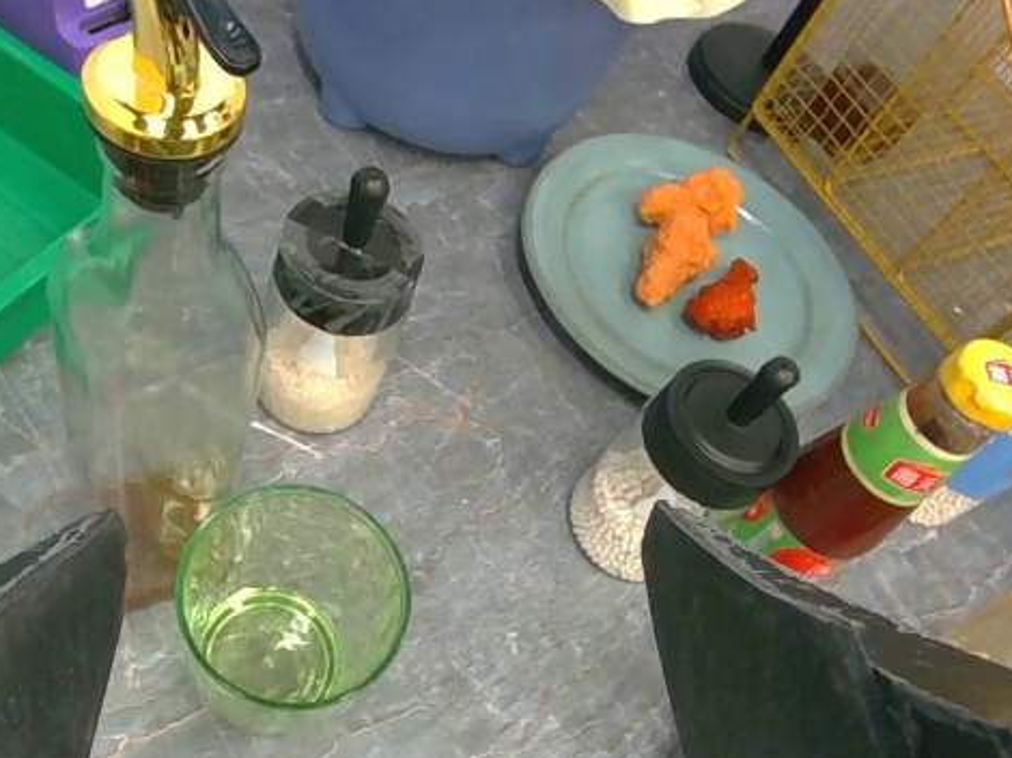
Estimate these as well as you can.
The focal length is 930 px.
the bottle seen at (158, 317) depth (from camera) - 24.4 cm.
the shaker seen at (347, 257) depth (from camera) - 38.4 cm.
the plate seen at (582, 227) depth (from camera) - 57.1 cm.
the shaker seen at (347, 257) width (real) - 5.7 cm.
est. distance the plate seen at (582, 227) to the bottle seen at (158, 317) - 38.2 cm.
